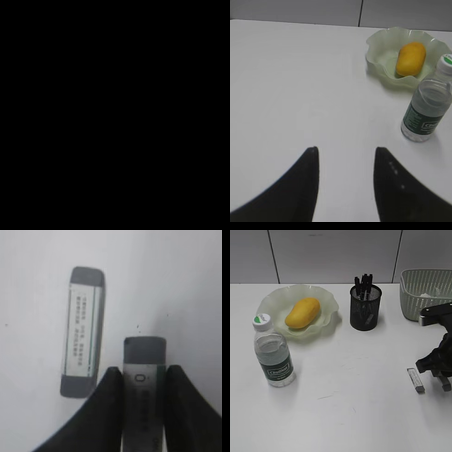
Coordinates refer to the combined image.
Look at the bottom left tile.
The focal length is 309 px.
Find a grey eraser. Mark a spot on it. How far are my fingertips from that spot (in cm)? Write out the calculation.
Where the fingertips would meet: at (145, 391), depth ~ 12.1 cm
Grey eraser: at (144, 405), depth ~ 10.3 cm
Ahead = object depth - fingertip depth = 10.3 - 12.1 = -1.8 cm
Right of the fingertips ~ 0.0 cm
Down from the fingertips ~ 0.1 cm
Total distance = sqrt(ahead**2 + right**2 + down**2) = sqrt((-1.8)**2 + 0.0**2 + 0.1**2) = 1.8 cm
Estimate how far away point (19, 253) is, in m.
0.143
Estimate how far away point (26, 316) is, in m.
0.148
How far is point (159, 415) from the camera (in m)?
0.104
